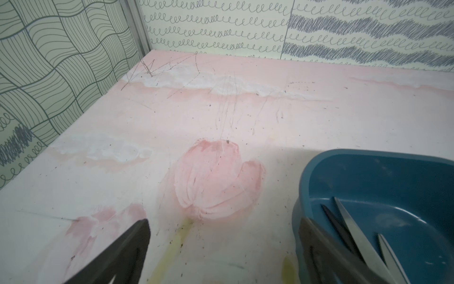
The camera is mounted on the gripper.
### What planar nudge makes the fingers point straight at the scissors at pixel 388,269? Use millimetres.
Right: 141 millimetres and down: 68 millimetres.

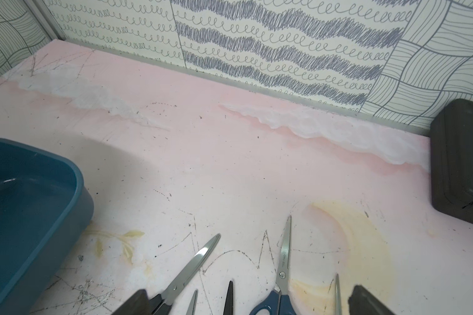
### What planar nudge makes the fingers point straight at the scissors at pixel 278,305? Use millimetres.
Right: 36 millimetres and down: 154 millimetres.

